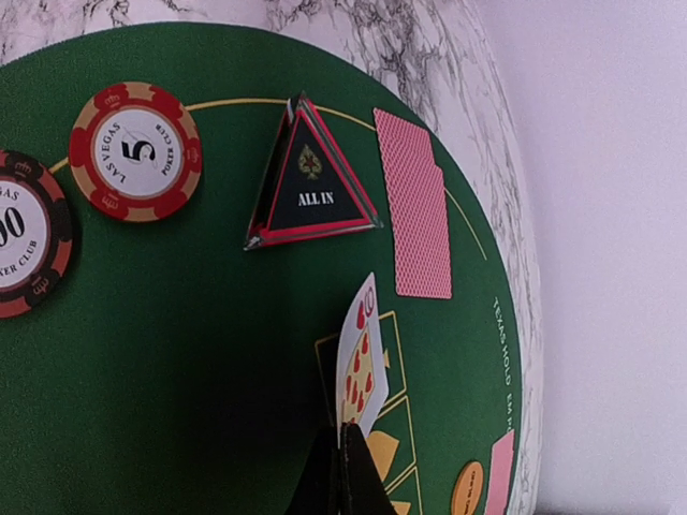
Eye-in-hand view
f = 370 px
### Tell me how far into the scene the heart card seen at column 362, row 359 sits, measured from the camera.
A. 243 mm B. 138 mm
B. 138 mm

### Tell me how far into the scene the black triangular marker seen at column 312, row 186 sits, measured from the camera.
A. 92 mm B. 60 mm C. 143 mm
C. 143 mm

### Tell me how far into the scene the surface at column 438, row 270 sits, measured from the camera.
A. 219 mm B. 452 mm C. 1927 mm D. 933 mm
A. 219 mm

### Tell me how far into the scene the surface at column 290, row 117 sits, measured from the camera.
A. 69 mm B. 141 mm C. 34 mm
B. 141 mm

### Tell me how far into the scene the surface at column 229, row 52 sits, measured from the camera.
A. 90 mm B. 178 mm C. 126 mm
C. 126 mm

